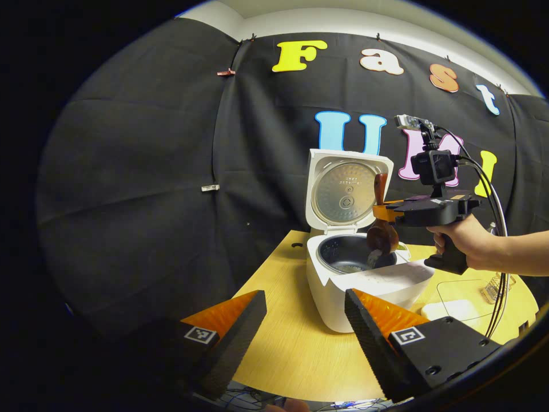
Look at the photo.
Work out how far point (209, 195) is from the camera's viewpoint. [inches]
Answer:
It's about 36.1 in away.
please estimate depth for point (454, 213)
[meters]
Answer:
Estimated at 0.157 m.
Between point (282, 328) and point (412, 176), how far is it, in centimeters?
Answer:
My estimate is 85.1 cm.
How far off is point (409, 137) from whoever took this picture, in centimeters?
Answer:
About 61.2 cm from the camera.
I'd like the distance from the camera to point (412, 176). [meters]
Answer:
It's about 0.660 m away.
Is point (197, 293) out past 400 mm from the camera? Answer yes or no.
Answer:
yes
